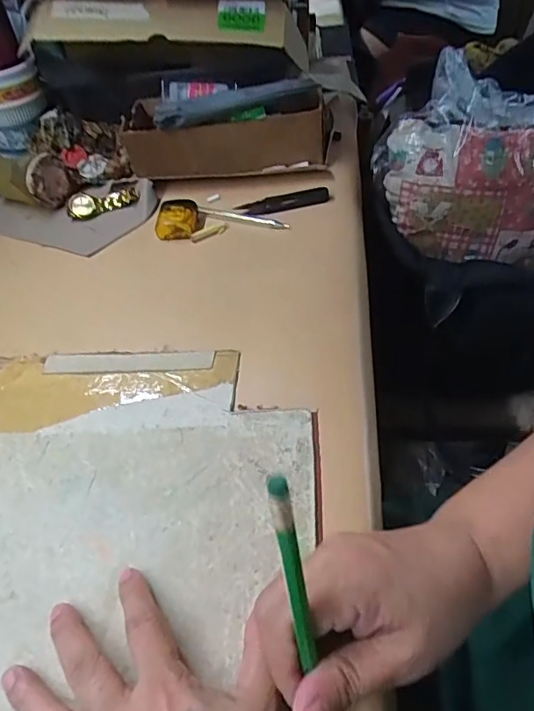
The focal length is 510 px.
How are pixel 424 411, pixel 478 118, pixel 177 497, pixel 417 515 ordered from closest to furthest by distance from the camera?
pixel 177 497
pixel 478 118
pixel 424 411
pixel 417 515

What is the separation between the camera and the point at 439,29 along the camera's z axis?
1.345 m

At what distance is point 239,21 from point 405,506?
74.4 centimetres

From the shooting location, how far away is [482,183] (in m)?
0.509

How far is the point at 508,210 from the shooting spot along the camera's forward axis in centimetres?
52.3

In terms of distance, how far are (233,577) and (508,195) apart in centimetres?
45.2

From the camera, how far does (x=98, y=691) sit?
233 mm

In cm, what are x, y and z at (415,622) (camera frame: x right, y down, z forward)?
(6.0, 10.8, 20.6)

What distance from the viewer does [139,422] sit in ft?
1.183

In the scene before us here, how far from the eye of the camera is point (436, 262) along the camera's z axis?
0.565 meters

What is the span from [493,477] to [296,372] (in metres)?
0.217

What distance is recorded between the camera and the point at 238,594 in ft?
0.907

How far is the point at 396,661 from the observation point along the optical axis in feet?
0.671

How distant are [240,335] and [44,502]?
21.1 centimetres

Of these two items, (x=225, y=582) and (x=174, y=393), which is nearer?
(x=225, y=582)

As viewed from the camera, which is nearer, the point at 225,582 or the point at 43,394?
the point at 225,582

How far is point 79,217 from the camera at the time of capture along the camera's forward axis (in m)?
0.553

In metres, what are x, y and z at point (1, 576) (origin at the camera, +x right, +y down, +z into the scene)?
(-0.155, 0.128, 0.297)

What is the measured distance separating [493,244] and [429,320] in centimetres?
10.4

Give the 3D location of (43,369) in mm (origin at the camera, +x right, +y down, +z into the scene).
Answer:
(-176, 11, 402)

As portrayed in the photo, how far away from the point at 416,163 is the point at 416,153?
0.033 ft

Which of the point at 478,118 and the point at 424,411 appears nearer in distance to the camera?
the point at 478,118

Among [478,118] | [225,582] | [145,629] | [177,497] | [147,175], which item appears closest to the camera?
[145,629]
